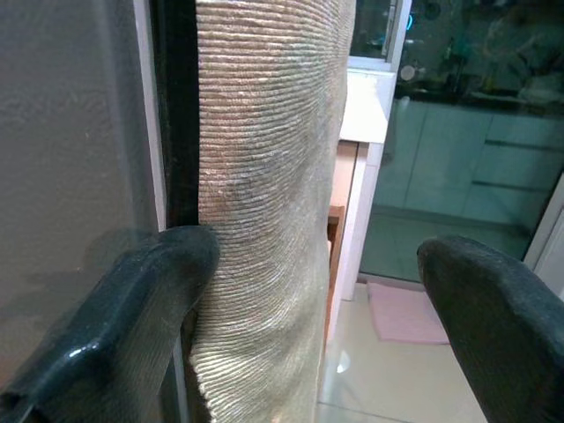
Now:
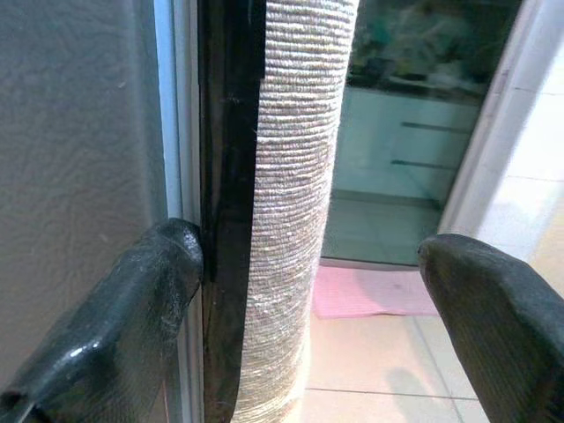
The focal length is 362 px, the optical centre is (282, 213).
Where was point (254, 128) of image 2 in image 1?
moved
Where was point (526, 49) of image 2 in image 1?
out of view
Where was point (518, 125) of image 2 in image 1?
out of view
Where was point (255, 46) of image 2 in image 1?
moved
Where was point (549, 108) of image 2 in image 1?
out of view
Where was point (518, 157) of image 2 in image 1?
out of view
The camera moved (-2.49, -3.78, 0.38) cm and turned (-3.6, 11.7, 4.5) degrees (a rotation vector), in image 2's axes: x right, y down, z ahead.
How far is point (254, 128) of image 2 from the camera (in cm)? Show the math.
Match in image 1: it moved, so can't triangulate
Depth by eye ≈ 7.6 cm
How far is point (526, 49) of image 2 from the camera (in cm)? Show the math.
Match in image 1: out of view, so can't triangulate
Depth by eye ≈ 102.8 cm
